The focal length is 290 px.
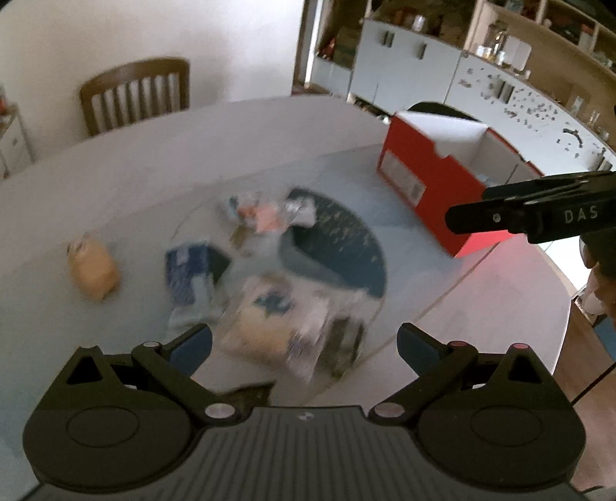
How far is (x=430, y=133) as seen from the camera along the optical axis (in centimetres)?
43.5

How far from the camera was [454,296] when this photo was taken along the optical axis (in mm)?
311

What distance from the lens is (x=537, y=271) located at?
14.56 inches

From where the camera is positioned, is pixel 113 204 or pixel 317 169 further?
pixel 317 169

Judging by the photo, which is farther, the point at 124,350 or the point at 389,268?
the point at 389,268

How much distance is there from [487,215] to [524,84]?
1.96 meters

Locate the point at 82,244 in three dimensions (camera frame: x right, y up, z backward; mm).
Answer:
(-222, 12, -224)

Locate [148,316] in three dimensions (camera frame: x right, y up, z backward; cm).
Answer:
(-15.1, -5.7, -24.3)

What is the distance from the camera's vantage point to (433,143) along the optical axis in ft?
1.10

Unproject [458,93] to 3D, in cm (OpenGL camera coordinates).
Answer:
(110.5, 118.6, -162.5)

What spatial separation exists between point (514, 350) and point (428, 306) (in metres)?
0.23

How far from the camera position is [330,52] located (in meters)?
2.44

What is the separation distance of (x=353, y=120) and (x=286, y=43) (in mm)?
889

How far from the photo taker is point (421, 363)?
10.6 cm

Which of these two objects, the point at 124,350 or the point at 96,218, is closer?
the point at 124,350

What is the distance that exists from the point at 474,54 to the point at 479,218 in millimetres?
2127

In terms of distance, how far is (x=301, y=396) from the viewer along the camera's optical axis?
0.22m

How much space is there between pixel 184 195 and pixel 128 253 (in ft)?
0.37

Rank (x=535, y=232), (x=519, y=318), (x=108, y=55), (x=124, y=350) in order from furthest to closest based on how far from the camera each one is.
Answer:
(x=108, y=55)
(x=519, y=318)
(x=124, y=350)
(x=535, y=232)

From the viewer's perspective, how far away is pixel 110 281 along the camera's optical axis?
24.0 cm

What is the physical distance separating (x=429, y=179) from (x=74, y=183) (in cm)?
55.0

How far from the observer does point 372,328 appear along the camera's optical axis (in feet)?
0.89

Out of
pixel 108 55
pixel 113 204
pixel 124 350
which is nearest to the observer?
pixel 124 350
